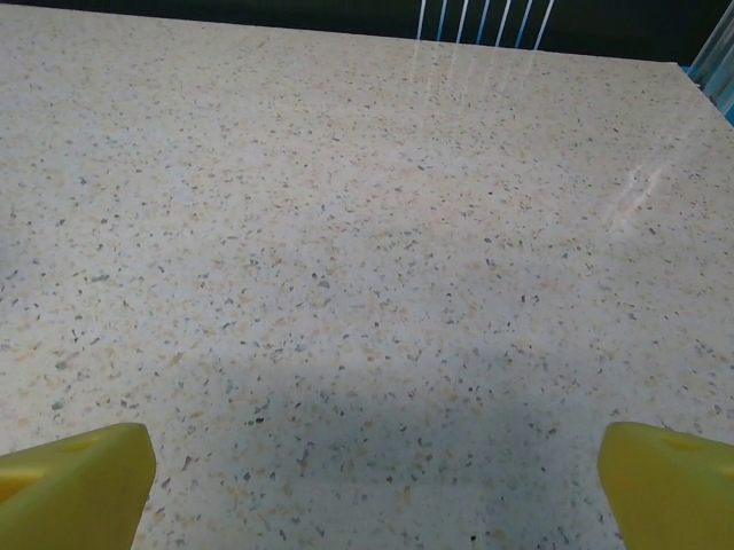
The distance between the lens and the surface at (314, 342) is 0.190m.
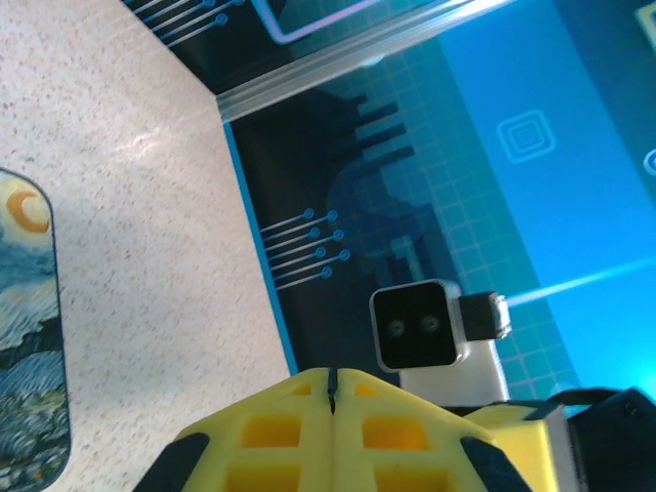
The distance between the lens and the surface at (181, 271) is 0.419m.
